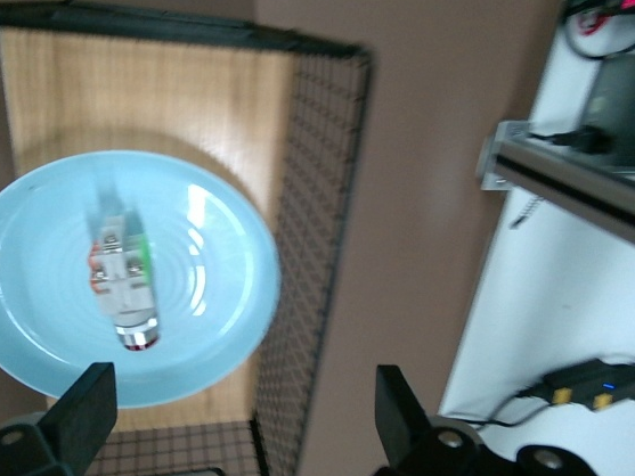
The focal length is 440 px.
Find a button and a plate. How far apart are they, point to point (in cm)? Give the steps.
Button: pixel (123, 279), depth ≈ 26.7 cm
Plate: pixel (19, 286), depth ≈ 26.7 cm
Gap across the image ≈ 6.4 cm
Depth gap = 26.7 - 26.7 = 0.0 cm
Distance = √(gap across the image² + depth gap²) = √(6.4² + 0.0²) = 6.4 cm
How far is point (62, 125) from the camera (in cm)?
24.1
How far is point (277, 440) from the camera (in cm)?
30.5
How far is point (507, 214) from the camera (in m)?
0.529
